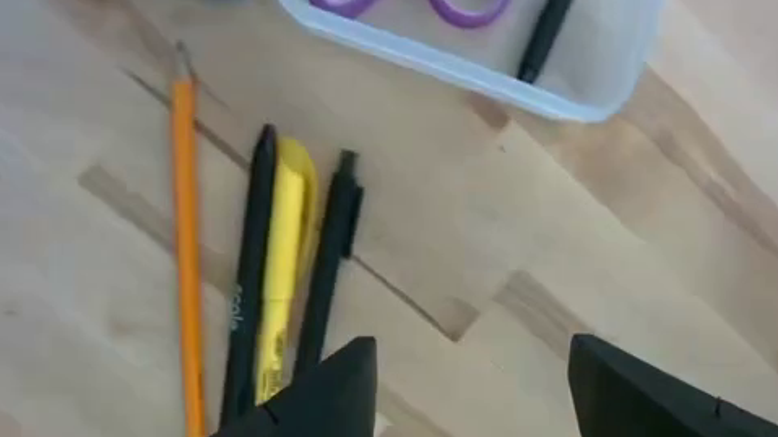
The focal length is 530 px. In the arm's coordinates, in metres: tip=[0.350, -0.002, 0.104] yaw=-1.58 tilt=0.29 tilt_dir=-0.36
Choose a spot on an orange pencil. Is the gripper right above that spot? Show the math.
Orange pencil: pixel (187, 262)
Spot straight below the gripper: (433, 296)
Gap right in the image ≈ -0.098 m
Gap up in the image ≈ 0.015 m
Image right, in the arm's axes = (cos(yaw), sin(yaw)) = (cos(-1.58), sin(-1.58)) = (-0.009, -1.000)
Image up, in the arm's axes = (-sin(yaw), cos(yaw)) = (1.000, -0.009)
Move = gap right * image right + gap up * image up = -0.098 * (-0.009, -1.000) + 0.015 * (1.000, -0.009) = (0.016, 0.098) m
Goal = tip + move = (0.350, -0.002) + (0.016, 0.098) = (0.366, 0.096) m
Length of the move = sqrt(0.016^2 + 0.098^2) = 0.099 m
Lined up (within 0.02 m)? 0.099 >= 0.02, so no
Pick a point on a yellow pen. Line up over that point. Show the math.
Yellow pen: pixel (289, 262)
Spot straight below the gripper: (433, 296)
Gap right in the image ≈ -0.058 m
Gap up in the image ≈ 0.015 m
Image right, in the arm's axes = (cos(yaw), sin(yaw)) = (cos(-1.58), sin(-1.58)) = (-0.009, -1.000)
Image up, in the arm's axes = (-sin(yaw), cos(yaw)) = (1.000, -0.009)
Move = gap right * image right + gap up * image up = -0.058 * (-0.009, -1.000) + 0.015 * (1.000, -0.009) = (0.016, 0.058) m
Goal = tip + move = (0.350, -0.002) + (0.016, 0.058) = (0.366, 0.056) m
Length of the move = sqrt(0.016^2 + 0.058^2) = 0.060 m
Lined up to begin with (within 0.02 m)? 0.060 >= 0.02, so no
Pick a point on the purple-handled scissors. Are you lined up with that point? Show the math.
Purple-handled scissors: pixel (475, 18)
Spot straight below the gripper: (433, 296)
Gap right in the image ≈ 0.014 m
Gap up in the image ≈ 0.109 m
Image right, in the arm's axes = (cos(yaw), sin(yaw)) = (cos(-1.58), sin(-1.58)) = (-0.009, -1.000)
Image up, in the arm's axes = (-sin(yaw), cos(yaw)) = (1.000, -0.009)
Move = gap right * image right + gap up * image up = 0.014 * (-0.009, -1.000) + 0.109 * (1.000, -0.009) = (0.109, -0.015) m
Goal = tip + move = (0.350, -0.002) + (0.109, -0.015) = (0.459, -0.017) m
Length of the move = sqrt(0.109^2 + (-0.015)^2) = 0.110 m
Lined up (within 0.02 m)? 0.110 >= 0.02, so no
